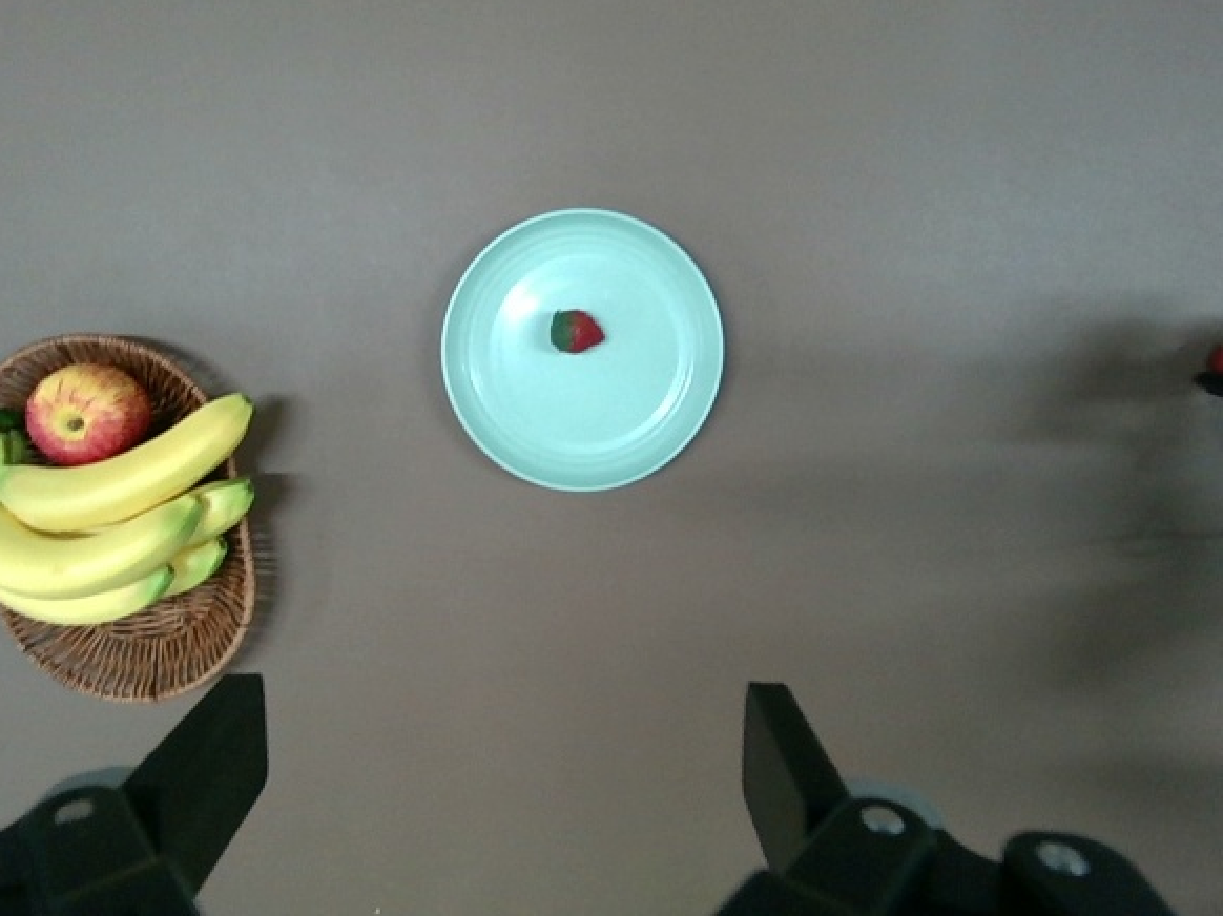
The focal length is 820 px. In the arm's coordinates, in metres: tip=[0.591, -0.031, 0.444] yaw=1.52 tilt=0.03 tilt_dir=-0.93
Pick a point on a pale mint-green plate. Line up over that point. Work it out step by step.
Pale mint-green plate: at (589, 421)
Where the gripper would land: (558, 441)
Error right in the picture ≈ 0.023 m
Error up in the picture ≈ 0.014 m
Picture right, in the arm's axes = (cos(yaw), sin(yaw)) = (cos(1.52), sin(1.52)) = (0.051, 0.999)
Picture up, in the arm's axes = (-sin(yaw), cos(yaw)) = (-0.999, 0.051)
Move = error right × picture right + error up × picture up = 0.023 × (0.051, 0.999) + 0.014 × (-0.999, 0.051) = (-0.013, 0.024) m
New position = tip + move = (0.591, -0.031) + (-0.013, 0.024) = (0.578, -0.007) m
Length of the move = √((-0.013)² + 0.024²) = 0.027 m
Lined up to begin with (within 0.02 m)? 0.027 ≥ 0.02, so no
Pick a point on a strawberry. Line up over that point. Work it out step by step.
Strawberry: at (576, 332)
Where the gripper would land: (558, 441)
Error right in the picture ≈ 0.015 m
Error up in the picture ≈ 0.078 m
Picture right, in the arm's axes = (cos(yaw), sin(yaw)) = (cos(1.52), sin(1.52)) = (0.051, 0.999)
Picture up, in the arm's axes = (-sin(yaw), cos(yaw)) = (-0.999, 0.051)
Move = error right × picture right + error up × picture up = 0.015 × (0.051, 0.999) + 0.078 × (-0.999, 0.051) = (-0.077, 0.019) m
New position = tip + move = (0.591, -0.031) + (-0.077, 0.019) = (0.514, -0.012) m
Length of the move = √((-0.077)² + 0.019²) = 0.079 m
Lined up to begin with (within 0.02 m)? 0.079 ≥ 0.02, so no
